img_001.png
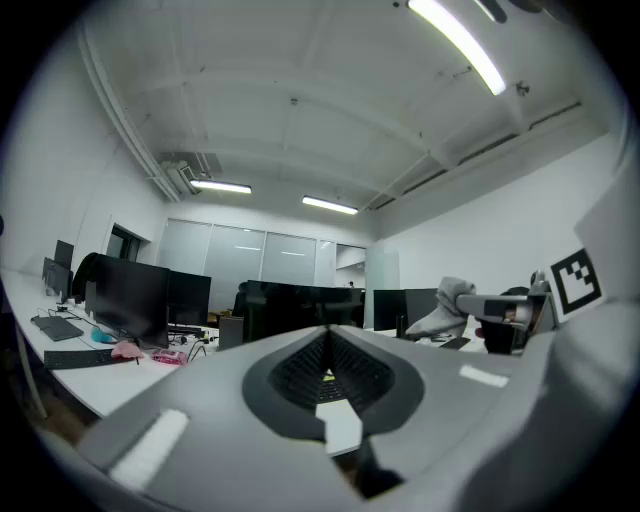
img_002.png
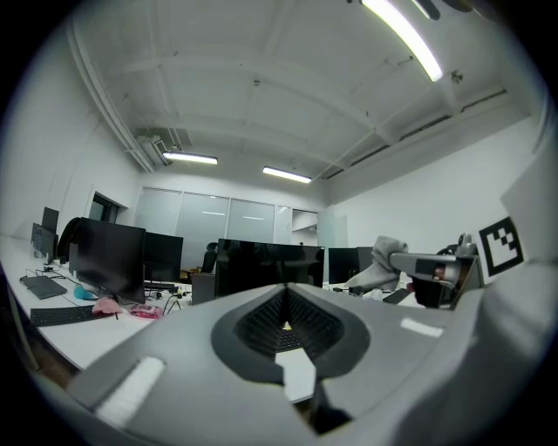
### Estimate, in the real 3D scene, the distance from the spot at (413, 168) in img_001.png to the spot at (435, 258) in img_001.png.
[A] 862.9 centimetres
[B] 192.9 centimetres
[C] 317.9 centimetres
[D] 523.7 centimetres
[B]

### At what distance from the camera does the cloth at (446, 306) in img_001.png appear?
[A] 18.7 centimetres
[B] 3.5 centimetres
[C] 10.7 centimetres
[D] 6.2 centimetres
[A]

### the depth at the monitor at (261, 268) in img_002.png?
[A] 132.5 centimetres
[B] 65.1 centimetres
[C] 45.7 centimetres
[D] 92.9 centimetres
[B]

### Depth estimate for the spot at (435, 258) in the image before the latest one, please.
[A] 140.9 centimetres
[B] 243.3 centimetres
[B]

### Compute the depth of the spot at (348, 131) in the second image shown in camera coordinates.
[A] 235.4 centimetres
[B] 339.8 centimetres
[A]

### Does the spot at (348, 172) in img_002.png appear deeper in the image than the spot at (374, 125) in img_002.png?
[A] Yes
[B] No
[A]

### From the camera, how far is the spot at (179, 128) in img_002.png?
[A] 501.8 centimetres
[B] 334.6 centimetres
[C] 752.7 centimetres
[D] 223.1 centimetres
[D]

